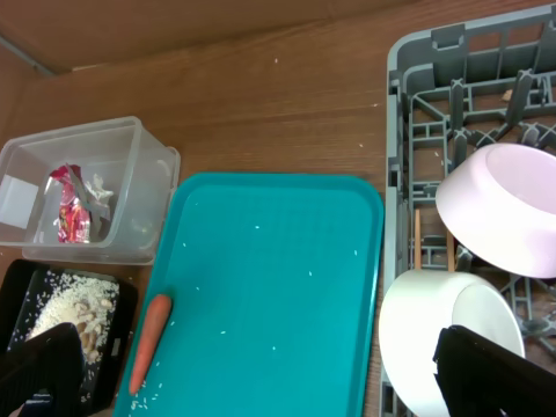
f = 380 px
Approach-axis distance from fingertips to the white bowl @ (433,299), please. -> 154 millimetres
Which side of the fingers is the white bowl @ (433,299) on, and how far over? -> right: 129 millimetres
how much further forward from the fingertips to the grey dish rack @ (549,52) -> 320 millimetres
How much left-right adjustment before the fingers are lined up with the carrot @ (159,308)? -> left: 133 millimetres
In order to align with the grey dish rack @ (549,52), should the arm translate left or right? -> right
From the camera, how far is the teal tray @ (266,268)? -> 468 millimetres
How much more must the gripper move forward for its fingers to be level with the carrot @ (159,308)? -> 317 millimetres
